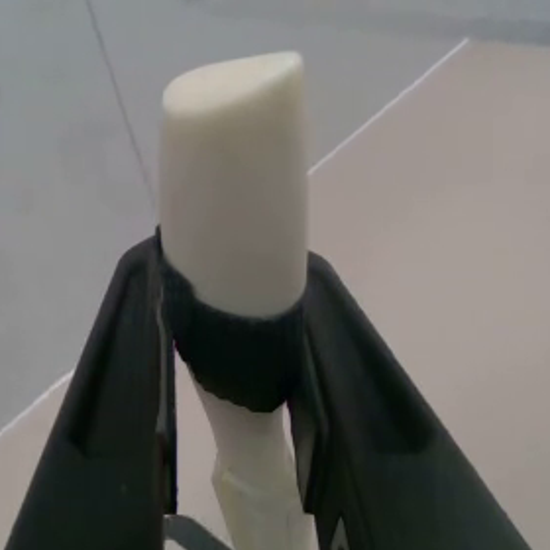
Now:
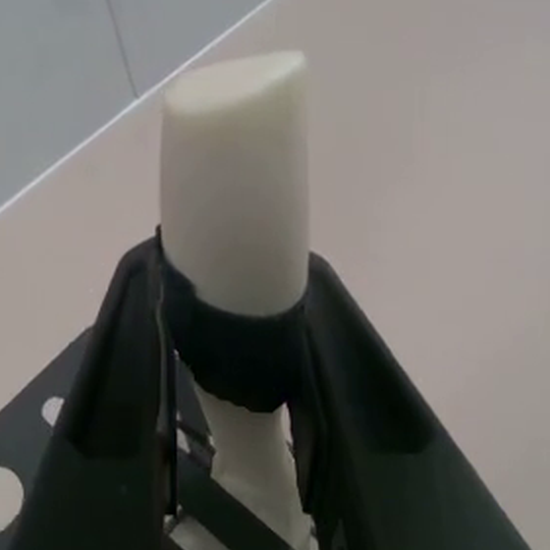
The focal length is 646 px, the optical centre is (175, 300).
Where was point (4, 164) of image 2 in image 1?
[64, 341]
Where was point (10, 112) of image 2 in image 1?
[71, 300]
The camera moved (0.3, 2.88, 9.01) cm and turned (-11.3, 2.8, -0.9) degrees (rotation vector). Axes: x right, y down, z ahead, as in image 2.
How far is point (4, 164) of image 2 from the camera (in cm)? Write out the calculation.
Match in image 1: (64, 341)
Lens distortion: small
Corrected for the turn = (64, 341) rotated by (11.3, -2.8, 0.9) degrees = (31, 211)
Disparity in y = 211 - 164 = 47 px
Pixels from centre = 211 - 300 = -89 px
Depth = (focal length · move down - pixels from centre · move ahead) / disparity = (646 · 2.88 - (-89) · 9.01) / 47 = (1860.48 - (-801.89)) / 47 = 2662.37 / 47 = 56.6 cm
